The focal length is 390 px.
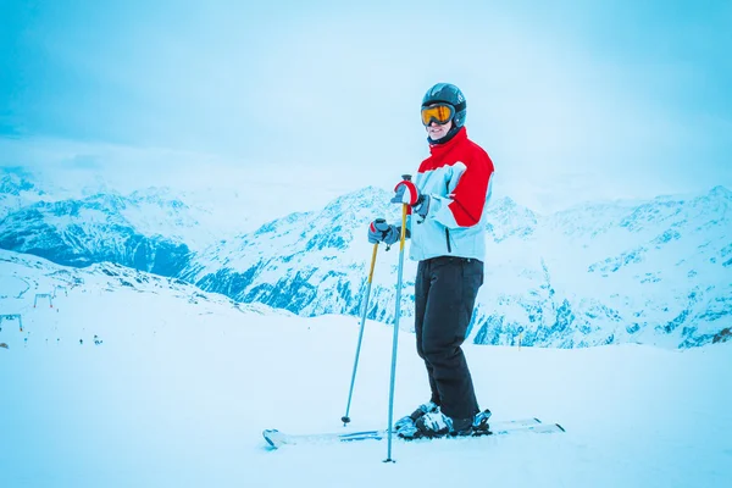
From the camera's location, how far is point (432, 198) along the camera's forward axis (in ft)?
13.4

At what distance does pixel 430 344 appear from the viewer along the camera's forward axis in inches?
169

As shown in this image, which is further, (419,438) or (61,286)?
(61,286)

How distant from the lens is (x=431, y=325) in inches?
169

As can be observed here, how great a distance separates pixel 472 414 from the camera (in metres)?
4.36

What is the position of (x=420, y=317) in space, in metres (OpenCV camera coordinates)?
(0.67, 0.91, 4.83)

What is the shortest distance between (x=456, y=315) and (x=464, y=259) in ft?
2.08

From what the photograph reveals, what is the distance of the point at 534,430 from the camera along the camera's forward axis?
14.9 feet

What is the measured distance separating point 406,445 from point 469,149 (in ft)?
10.7

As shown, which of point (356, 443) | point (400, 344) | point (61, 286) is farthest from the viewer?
point (61, 286)

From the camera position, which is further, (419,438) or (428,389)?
(428,389)

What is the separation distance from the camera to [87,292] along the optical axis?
3725 cm

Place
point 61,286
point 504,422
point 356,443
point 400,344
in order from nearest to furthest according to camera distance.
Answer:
point 356,443
point 504,422
point 400,344
point 61,286

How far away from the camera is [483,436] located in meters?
4.34

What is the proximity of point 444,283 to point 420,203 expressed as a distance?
0.94 metres

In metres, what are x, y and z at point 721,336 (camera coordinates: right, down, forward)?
(15.22, 3.94, 16.78)

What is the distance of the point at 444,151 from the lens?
185 inches

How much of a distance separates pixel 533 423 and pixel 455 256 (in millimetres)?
2296

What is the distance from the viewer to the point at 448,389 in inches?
172

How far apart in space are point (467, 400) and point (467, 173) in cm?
250

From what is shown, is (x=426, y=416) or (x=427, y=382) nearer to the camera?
(x=426, y=416)

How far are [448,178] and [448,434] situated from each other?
2845 mm

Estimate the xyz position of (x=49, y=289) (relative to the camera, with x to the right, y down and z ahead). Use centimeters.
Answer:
(-3271, 473, 4050)
